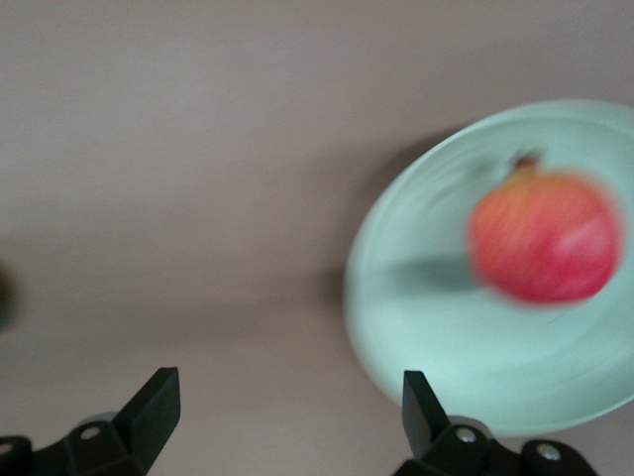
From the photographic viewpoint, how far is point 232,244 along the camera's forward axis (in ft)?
0.922

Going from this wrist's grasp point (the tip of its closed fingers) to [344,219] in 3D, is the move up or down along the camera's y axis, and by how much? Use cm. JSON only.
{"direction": "up", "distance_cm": 7.4}

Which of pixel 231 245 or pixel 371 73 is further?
pixel 231 245

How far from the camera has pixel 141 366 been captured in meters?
0.320

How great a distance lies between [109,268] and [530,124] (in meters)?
0.310

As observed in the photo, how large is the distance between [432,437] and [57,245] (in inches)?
11.85

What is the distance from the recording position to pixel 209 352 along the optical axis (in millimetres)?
311

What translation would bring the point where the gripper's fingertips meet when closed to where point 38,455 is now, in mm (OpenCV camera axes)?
(-66, -1, -60)

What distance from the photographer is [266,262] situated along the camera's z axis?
283 mm

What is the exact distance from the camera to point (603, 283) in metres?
0.205

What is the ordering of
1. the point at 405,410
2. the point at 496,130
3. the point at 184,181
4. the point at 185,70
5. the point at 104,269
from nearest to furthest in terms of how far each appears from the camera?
the point at 405,410
the point at 496,130
the point at 185,70
the point at 184,181
the point at 104,269

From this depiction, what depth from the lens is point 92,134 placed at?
26.5 centimetres

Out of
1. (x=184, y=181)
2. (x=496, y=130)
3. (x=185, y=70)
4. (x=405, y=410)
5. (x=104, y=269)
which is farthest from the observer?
(x=104, y=269)

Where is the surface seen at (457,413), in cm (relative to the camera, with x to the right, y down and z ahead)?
(10.4, 13.1, 28.8)

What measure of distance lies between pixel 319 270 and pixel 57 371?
0.249 metres

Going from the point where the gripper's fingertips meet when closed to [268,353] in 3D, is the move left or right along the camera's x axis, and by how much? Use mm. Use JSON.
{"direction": "left", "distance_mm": 30}

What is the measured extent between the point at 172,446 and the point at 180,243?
0.196m

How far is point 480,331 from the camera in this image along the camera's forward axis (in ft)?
0.918

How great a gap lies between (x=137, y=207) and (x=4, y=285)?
138 mm

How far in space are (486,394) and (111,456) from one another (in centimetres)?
27.1

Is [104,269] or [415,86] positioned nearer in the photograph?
[415,86]

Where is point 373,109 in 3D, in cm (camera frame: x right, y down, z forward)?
(3.5, -8.3, 24.5)

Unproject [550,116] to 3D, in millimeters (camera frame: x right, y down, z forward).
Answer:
(134, -72, 221)

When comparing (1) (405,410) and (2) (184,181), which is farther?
(2) (184,181)

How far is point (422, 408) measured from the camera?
0.391 feet

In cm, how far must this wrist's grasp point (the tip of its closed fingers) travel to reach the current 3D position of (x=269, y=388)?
16.8

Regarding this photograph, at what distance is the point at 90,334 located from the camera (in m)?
0.315
